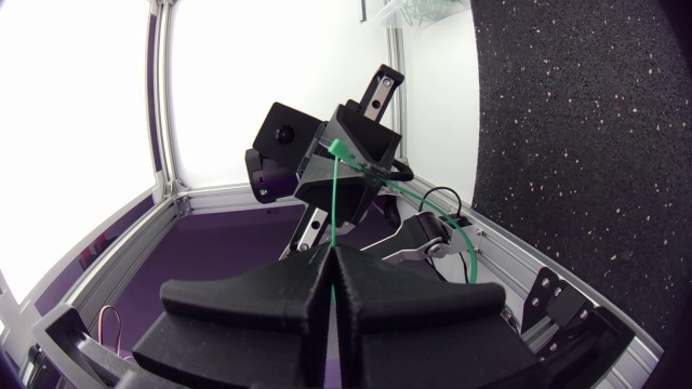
* **depth margin point (185, 139) over point (457, 148):** 151 mm.
* **range delta point (226, 203) minus point (340, 130):** 571 mm.
* **farther one between point (314, 86) and point (504, 130):** Point (314, 86).
* **depth at point (279, 11):** 611 mm.
* **range point (279, 11) to point (314, 86):** 278 mm.
